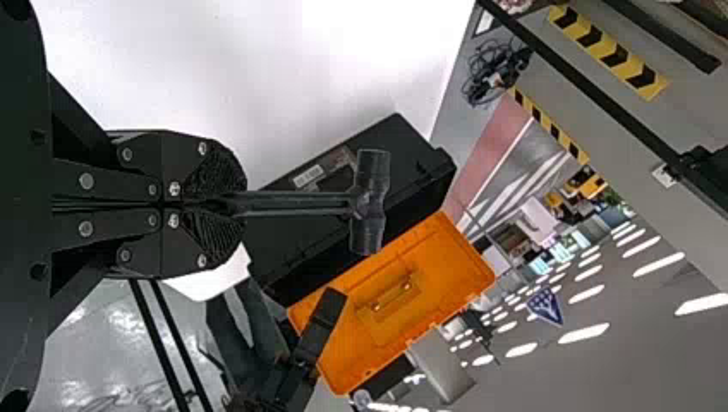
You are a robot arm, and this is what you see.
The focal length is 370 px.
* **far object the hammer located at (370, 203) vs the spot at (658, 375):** the spot at (658, 375)
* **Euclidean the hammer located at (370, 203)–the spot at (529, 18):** 251 centimeters
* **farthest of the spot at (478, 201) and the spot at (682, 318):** the spot at (478, 201)
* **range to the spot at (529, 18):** 223 centimeters
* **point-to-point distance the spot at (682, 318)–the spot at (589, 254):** 588 centimeters
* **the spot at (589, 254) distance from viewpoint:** 971 centimeters
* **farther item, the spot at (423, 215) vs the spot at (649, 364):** the spot at (649, 364)
